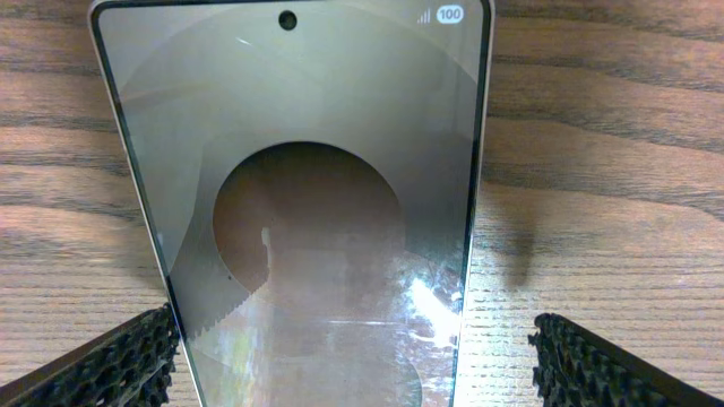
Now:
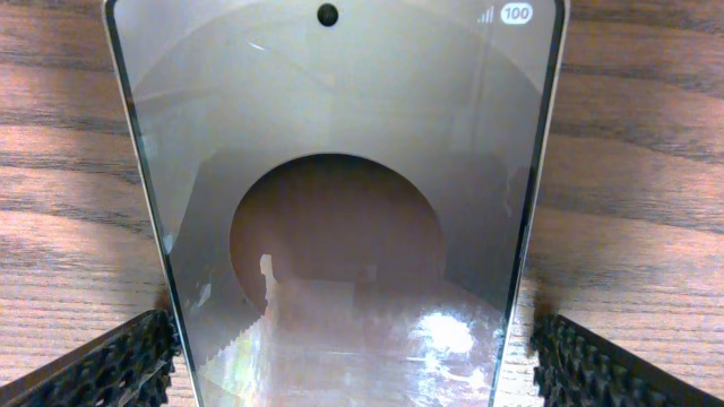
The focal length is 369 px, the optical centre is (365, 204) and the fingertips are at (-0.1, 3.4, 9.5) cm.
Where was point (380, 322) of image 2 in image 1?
[352, 291]
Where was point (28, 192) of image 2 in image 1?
[27, 188]
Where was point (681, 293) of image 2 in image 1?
[619, 256]
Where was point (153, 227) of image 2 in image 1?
[144, 216]
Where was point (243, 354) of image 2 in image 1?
[235, 327]
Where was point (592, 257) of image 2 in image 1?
[540, 226]
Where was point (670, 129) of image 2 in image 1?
[598, 110]
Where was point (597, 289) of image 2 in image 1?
[546, 256]
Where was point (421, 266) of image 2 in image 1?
[384, 238]
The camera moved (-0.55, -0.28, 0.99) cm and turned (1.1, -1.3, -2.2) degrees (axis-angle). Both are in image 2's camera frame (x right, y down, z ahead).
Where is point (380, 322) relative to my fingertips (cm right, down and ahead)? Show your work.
Match in image 1: (352, 291)
Lens distortion: small
Corrected for the turn = (352, 291) rotated by (-1.1, 1.3, 2.2) degrees = (357, 298)
Shift in y = 298 - 322 = -24 px
Pixels from centre = 298 - 204 = 94 px
Depth = (focal length * move down - pixels from centre * move ahead) / shift = (369 * (-0.28) - 94 * 0.99) / (-24) = (-103.32 - 93.06) / (-24) = -196.38 / (-24) = 8.2 cm
Right of the camera = (x - centre x) * depth / focal length = (380 - 365) * 8.2 / 369 = 0.3 cm
Down from the camera = (y - centre y) * depth / focal length = (322 - 204) * 8.2 / 369 = 2.6 cm
From the fingertips = (right, down, depth) - fingertips = (0.3, 2.6, 8.2) - (-0.1, 3.4, 9.5) = (0.4, -0.8, -1.3) cm
Between the fingers? maybe
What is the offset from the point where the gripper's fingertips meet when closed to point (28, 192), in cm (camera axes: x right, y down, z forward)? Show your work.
Match in image 1: (27, 188)
Lens distortion: small
Corrected for the turn = (27, 188) rotated by (-1.1, 1.3, 2.2) degrees = (43, 183)
Shift in x = 43 - 28 = 15 px
Pixels from centre = 43 - 365 = -322 px
Depth = (focal length * move right - pixels from centre * move ahead) / shift = (369 * (-0.55) - (-322) * 0.99) / 15 = (-202.95 - (-318.78)) / 15 = 115.83 / 15 = 7.7 cm
Right of the camera = (x - centre x) * depth / focal length = (28 - 365) * 7.7 / 369 = -7.0 cm
Down from the camera = (y - centre y) * depth / focal length = (192 - 204) * 7.7 / 369 = -0.3 cm
From the fingertips = (right, down, depth) - fingertips = (-7.0, -0.3, 7.7) - (-0.1, 3.4, 9.5) = (-6.9, -3.7, -1.8) cm
Between the fingers? no
